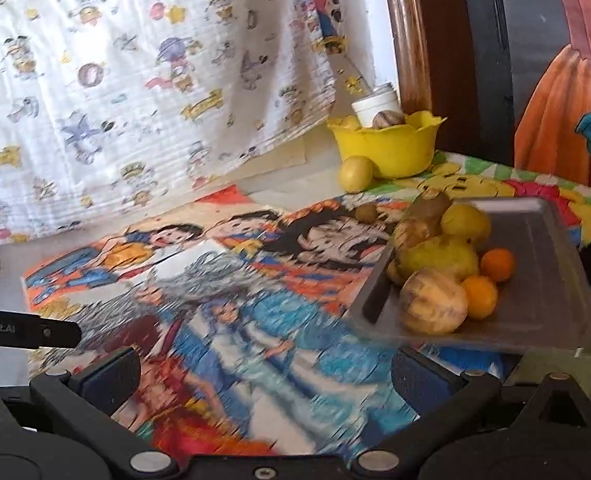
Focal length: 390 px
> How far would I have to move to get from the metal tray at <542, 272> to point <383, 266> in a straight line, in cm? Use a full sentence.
A string stretched from the metal tray at <542, 272> to point <383, 266> would measure 16.1 cm.
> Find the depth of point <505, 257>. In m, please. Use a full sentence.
Point <505, 257> has a depth from the camera of 0.316 m.
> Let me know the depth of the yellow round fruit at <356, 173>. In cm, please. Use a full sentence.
The yellow round fruit at <356, 173> is at a depth of 59.9 cm.
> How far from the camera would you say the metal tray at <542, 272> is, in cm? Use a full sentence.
The metal tray at <542, 272> has a depth from the camera of 31.5 cm.
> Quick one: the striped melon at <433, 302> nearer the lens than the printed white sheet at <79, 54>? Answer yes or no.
Yes.
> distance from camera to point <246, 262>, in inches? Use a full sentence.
From the lens, point <246, 262> is about 16.8 in away.
